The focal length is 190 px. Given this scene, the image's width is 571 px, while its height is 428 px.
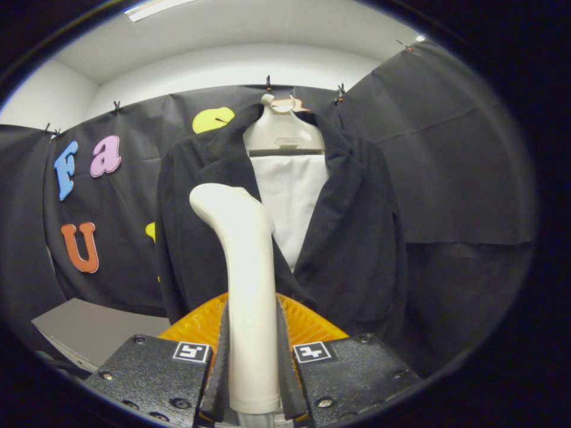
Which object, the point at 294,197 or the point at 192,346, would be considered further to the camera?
the point at 294,197

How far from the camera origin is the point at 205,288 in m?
0.206

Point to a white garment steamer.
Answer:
(242, 279)

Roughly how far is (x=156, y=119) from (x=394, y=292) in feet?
3.521

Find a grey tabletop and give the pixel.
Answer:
(97, 327)

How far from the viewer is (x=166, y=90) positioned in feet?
2.011

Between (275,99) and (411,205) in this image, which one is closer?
(411,205)

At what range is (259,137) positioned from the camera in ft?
0.877

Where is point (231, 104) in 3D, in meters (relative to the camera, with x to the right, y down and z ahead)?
(-0.219, -0.566, 0.695)

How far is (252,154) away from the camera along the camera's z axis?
0.865ft

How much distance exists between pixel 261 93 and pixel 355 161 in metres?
0.773

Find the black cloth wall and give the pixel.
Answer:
(454, 178)

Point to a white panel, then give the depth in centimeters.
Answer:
(290, 196), 25.5 centimeters

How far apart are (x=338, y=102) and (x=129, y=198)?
1.142 meters

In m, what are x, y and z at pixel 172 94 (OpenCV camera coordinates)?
(-0.509, -0.678, 0.616)

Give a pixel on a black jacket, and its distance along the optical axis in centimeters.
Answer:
(347, 238), 25.7 centimeters

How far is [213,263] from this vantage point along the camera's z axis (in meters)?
0.213

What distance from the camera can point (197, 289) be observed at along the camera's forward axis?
0.205 m

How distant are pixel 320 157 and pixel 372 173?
9.6cm

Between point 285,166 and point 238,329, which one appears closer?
point 238,329

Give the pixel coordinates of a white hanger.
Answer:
[283, 132]

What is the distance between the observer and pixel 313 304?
22.7cm

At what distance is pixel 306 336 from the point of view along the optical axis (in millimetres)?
79
